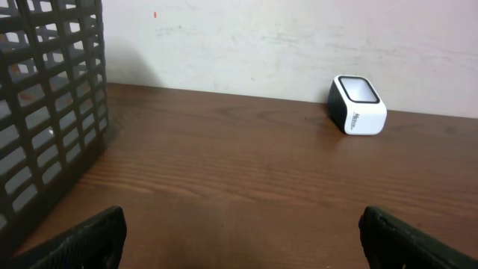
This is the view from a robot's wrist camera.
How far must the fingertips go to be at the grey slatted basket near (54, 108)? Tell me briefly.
The fingertips are 24.5 centimeters from the grey slatted basket near (54, 108).
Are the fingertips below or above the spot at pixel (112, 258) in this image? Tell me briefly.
In the image, the fingertips are above the spot at pixel (112, 258).
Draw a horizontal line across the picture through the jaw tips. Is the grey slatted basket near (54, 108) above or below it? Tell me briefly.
The grey slatted basket near (54, 108) appears above the jaw tips in the picture.
